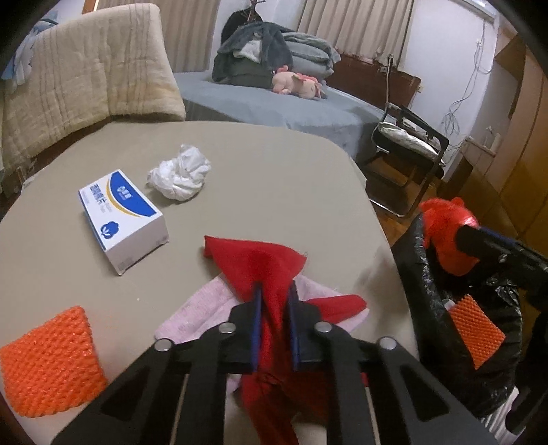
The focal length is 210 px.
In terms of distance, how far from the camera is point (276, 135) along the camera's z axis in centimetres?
35.3

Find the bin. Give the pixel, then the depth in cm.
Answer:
(428, 308), 15.1 cm

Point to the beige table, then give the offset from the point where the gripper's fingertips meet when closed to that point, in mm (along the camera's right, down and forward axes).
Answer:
(257, 164), offset (-23, -128, 143)

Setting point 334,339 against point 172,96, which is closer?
point 334,339

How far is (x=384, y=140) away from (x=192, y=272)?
118.6 centimetres

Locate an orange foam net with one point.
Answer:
[48, 359]

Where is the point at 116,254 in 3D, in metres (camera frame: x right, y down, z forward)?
(-0.114, 0.015, 0.120)

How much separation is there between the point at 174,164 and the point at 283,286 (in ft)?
0.52

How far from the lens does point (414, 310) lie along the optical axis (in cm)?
16.2

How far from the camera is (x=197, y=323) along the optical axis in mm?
118

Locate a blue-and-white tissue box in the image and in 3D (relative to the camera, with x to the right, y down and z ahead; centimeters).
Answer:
[120, 216], at (-12.1, -1.4, 13.2)

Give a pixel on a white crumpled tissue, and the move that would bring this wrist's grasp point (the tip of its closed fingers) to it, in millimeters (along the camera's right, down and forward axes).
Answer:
[180,173], offset (-92, -94, 55)

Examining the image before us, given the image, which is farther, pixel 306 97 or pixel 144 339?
pixel 306 97

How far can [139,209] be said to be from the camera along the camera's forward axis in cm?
14.1

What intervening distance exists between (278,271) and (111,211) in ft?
0.46

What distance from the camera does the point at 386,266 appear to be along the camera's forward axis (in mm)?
197

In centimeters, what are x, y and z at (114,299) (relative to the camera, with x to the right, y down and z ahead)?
(-11.9, 4.9, 11.7)

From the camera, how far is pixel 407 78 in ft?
4.67

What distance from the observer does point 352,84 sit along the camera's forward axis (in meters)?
1.85

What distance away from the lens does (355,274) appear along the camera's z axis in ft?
0.59

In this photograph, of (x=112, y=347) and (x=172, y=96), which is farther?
(x=172, y=96)

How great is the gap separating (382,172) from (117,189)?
6.320 feet

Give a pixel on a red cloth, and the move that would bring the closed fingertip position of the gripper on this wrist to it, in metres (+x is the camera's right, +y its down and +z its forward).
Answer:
(260, 260), offset (-0.008, -0.018, 0.001)
